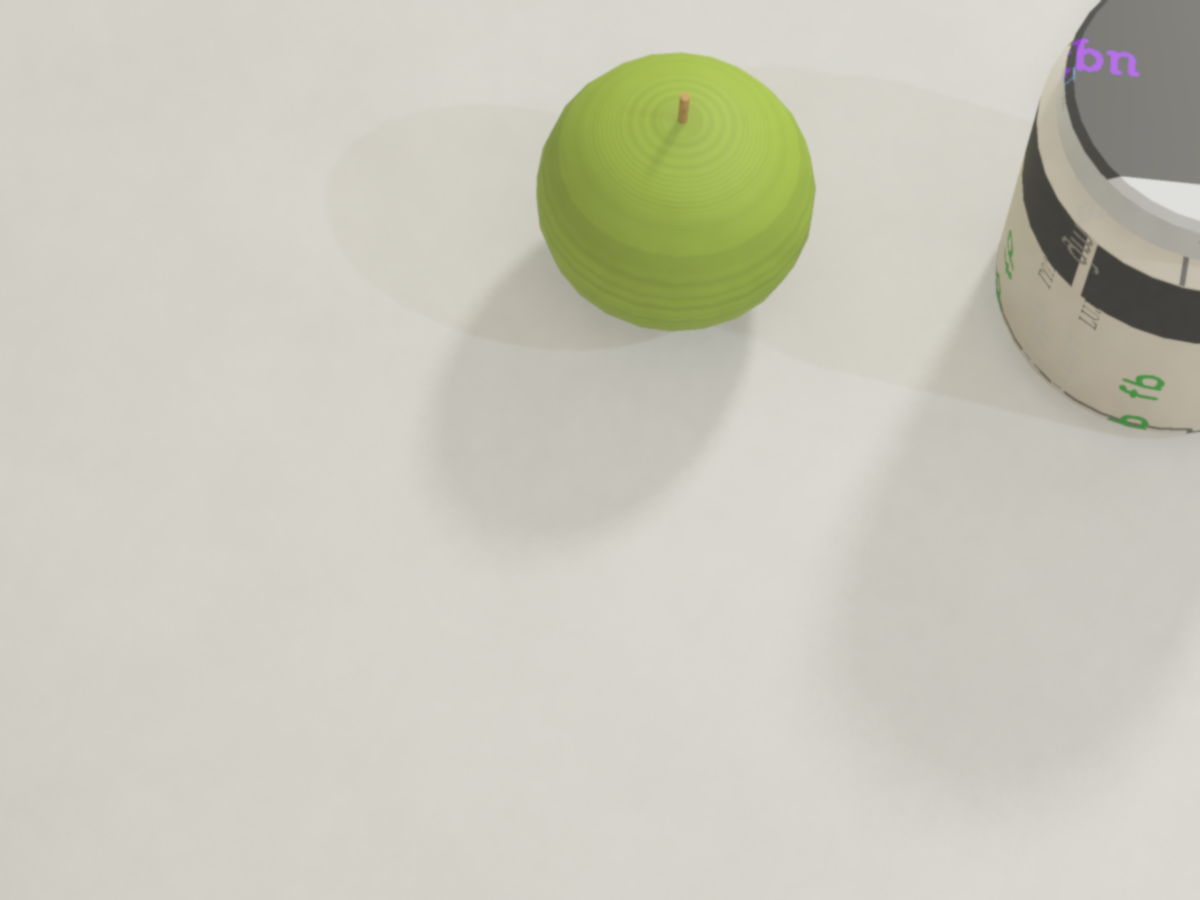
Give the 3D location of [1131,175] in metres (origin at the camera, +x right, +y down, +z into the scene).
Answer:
(0.125, -0.064, 0.702)

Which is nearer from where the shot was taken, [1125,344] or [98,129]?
[1125,344]

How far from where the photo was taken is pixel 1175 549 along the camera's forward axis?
30.09 inches

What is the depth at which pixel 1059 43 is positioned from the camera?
83.7 centimetres

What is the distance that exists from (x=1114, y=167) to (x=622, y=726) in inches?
7.09

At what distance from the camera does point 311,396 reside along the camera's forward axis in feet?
2.55

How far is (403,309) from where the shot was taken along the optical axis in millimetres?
790

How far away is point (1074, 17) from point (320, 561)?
0.27m

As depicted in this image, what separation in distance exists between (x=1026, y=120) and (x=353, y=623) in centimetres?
23.6

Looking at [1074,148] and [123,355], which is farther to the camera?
[123,355]

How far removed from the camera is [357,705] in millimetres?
737

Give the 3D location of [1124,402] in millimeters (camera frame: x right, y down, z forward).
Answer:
(134, -12, 764)

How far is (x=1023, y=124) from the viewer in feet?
2.70

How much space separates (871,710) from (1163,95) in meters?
0.17

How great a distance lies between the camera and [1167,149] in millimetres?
706

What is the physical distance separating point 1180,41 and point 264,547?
0.26m

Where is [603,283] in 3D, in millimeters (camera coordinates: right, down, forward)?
(1, -42, 752)

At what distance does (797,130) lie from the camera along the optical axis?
29.95 inches

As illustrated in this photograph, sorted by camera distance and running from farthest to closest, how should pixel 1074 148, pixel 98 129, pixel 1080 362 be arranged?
pixel 98 129, pixel 1080 362, pixel 1074 148

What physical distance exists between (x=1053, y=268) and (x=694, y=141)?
9.4cm

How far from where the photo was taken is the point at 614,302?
0.76 metres

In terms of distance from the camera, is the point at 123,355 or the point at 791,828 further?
the point at 123,355

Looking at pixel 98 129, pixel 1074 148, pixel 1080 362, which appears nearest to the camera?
pixel 1074 148
